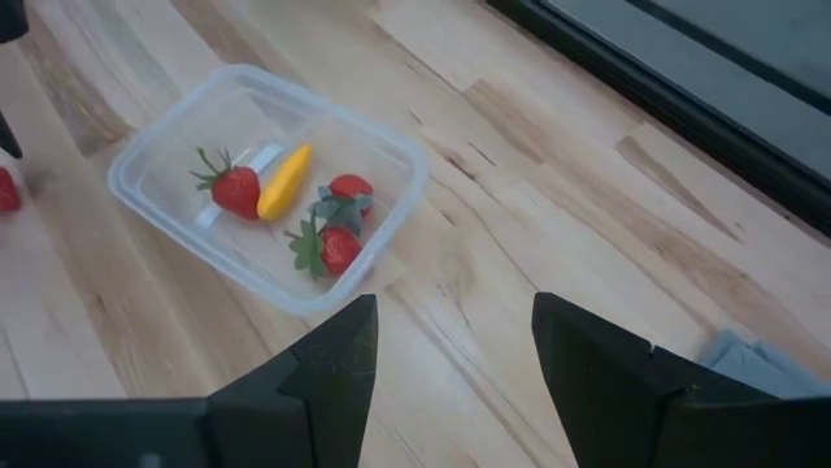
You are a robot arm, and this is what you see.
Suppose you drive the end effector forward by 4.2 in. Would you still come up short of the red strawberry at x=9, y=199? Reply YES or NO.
YES
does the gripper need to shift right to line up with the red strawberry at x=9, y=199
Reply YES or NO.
NO
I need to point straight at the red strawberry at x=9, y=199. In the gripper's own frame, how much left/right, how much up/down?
left 11.9 in; down 1.0 in
